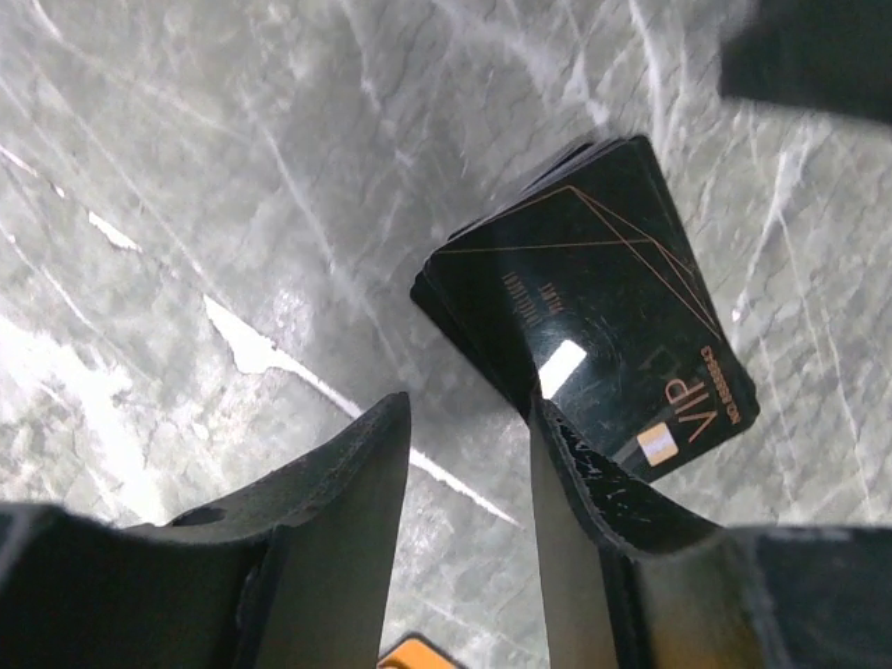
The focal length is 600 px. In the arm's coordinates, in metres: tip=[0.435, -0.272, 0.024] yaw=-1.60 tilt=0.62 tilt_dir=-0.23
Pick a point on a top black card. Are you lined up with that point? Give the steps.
Top black card: at (562, 291)
Where the gripper would land, going straight down: (465, 397)
Gap right in the picture: about 0.022 m
Gap up in the picture: about 0.029 m
Picture right, in the arm's axes = (cos(yaw), sin(yaw)) = (cos(-1.60), sin(-1.60)) = (-0.029, -1.000)
Picture up, in the arm's axes = (-sin(yaw), cos(yaw)) = (1.000, -0.029)
Move = gap right * picture right + gap up * picture up = 0.022 * (-0.029, -1.000) + 0.029 * (1.000, -0.029) = (0.028, -0.023) m
Target = tip + move = (0.435, -0.272) + (0.028, -0.023) = (0.463, -0.295) m
Distance to move = sqrt(0.028^2 + (-0.023)^2) = 0.036 m
Lined up (within 0.02 m)? 0.036 >= 0.02, so no
